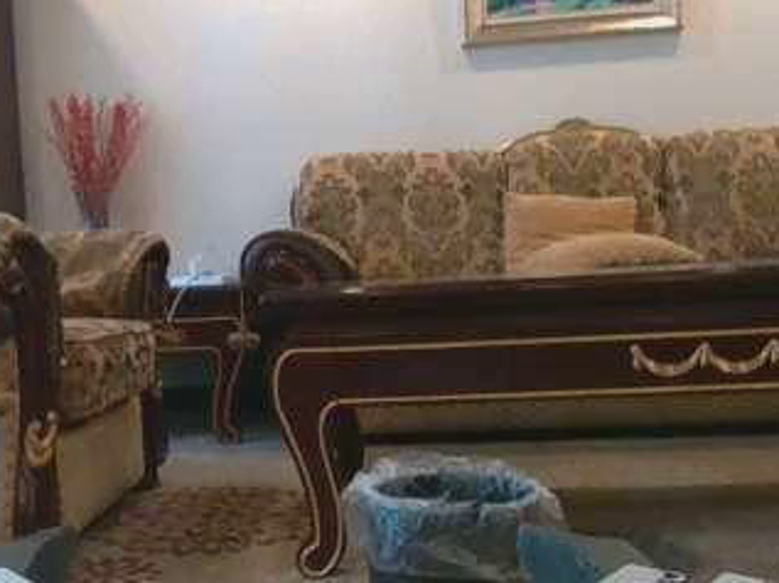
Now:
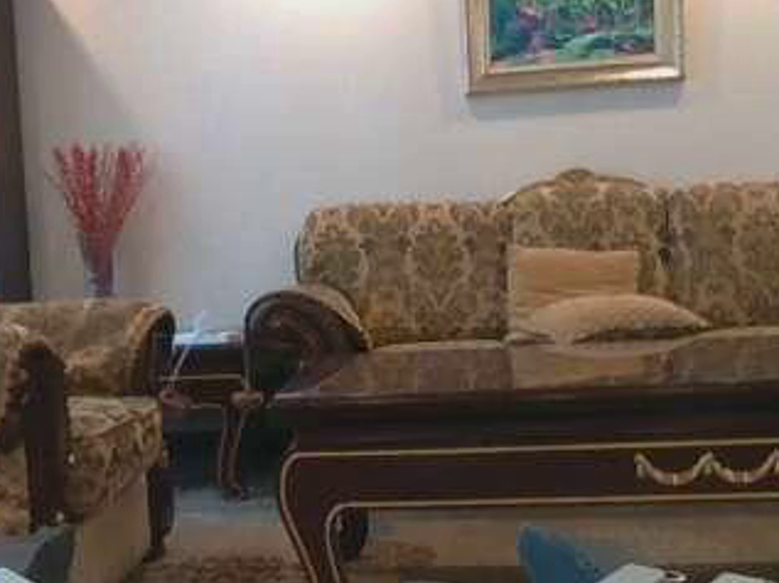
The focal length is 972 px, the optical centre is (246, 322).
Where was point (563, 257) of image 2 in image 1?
[560, 203]
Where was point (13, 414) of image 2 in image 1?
[4, 304]
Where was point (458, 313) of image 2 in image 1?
[454, 261]
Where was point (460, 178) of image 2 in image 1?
[457, 129]
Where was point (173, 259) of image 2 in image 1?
[169, 213]
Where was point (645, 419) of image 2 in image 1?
[641, 311]
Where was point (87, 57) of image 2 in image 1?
[83, 11]
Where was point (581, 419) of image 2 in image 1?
[576, 310]
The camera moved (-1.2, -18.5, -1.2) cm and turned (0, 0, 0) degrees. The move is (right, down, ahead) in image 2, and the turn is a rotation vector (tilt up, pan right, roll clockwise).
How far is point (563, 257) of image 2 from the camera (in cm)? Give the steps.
In image 1: (560, 203)
Lens distortion: small
Corrected for the turn = (560, 203) rotated by (0, 0, 0) degrees = (560, 203)
Disparity in y = 203 - 257 = -54 px
Pixels from centre = 203 - 322 = -119 px
Depth = (focal length * move down - pixels from centre * move ahead) / disparity = (972 * (-18.5) - (-119) * (-1.2)) / (-54) = (-17982 - 142.8) / (-54) = -18124.8 / (-54) = 335.6 cm
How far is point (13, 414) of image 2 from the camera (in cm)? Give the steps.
In image 1: (4, 304)
Lens distortion: small
Corrected for the turn = (4, 304) rotated by (0, 0, 0) degrees = (4, 304)
Disparity in y = 304 - 414 = -110 px
Pixels from centre = 304 - 322 = -18 px
Depth = (focal length * move down - pixels from centre * move ahead) / disparity = (972 * (-18.5) - (-18) * (-1.2)) / (-110) = (-17982 - 21.6) / (-110) = -18003.6 / (-110) = 163.7 cm
